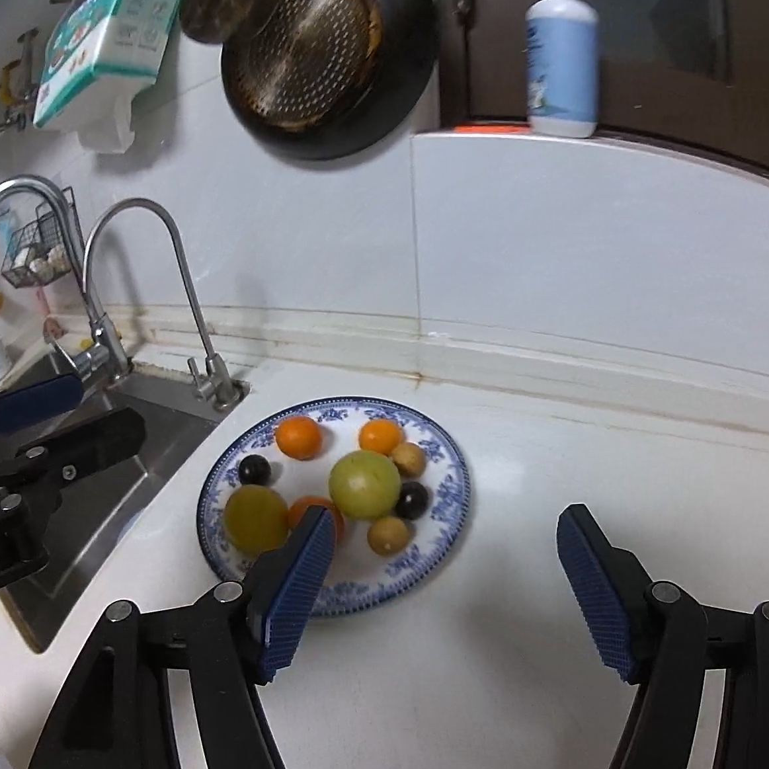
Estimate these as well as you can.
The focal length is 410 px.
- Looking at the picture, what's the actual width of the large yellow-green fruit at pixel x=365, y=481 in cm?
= 4.9
